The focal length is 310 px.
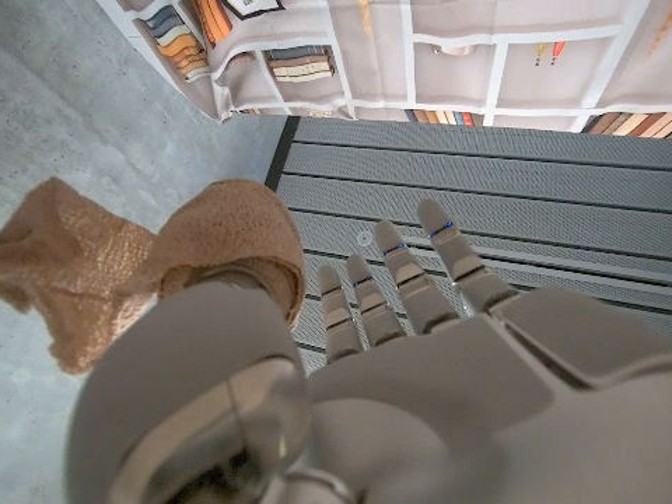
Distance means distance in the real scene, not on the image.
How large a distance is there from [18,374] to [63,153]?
0.537m

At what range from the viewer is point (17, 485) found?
858 mm

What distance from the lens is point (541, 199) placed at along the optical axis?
1379mm

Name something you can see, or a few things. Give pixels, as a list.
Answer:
- wrap [112,273]

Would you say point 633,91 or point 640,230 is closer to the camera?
point 633,91

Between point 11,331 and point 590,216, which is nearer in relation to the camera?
point 11,331

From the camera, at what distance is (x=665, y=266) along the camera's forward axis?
3.806 feet

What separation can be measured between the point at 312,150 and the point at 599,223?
4.569ft

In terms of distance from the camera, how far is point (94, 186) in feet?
2.857

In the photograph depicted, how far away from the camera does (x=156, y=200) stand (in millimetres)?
1063

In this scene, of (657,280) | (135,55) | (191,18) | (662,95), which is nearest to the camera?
(662,95)

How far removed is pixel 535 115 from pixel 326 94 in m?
0.477

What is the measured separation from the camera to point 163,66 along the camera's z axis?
2.844 feet

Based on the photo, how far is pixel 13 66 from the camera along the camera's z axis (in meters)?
0.686

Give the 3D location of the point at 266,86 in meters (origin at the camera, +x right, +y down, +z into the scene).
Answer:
(-0.178, -0.395, 0.823)

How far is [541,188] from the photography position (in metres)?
1.402

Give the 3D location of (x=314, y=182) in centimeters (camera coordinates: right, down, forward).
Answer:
(-11.3, -33.8, 167.4)

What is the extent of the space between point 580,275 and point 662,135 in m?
0.751
